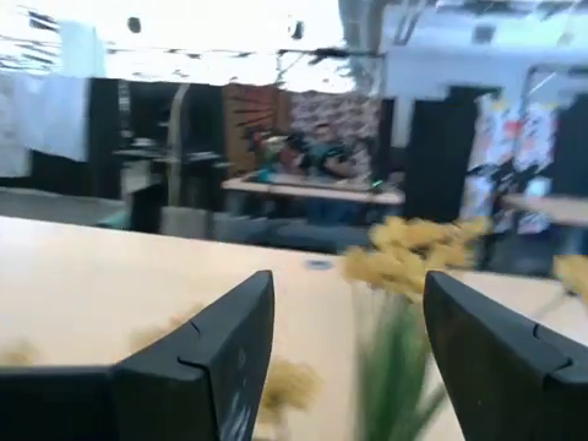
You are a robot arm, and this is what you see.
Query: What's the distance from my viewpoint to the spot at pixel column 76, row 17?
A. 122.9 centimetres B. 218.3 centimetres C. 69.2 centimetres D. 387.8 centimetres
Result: D
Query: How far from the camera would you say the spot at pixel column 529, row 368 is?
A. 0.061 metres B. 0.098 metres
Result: A
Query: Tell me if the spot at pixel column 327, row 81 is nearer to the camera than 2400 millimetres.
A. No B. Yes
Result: A
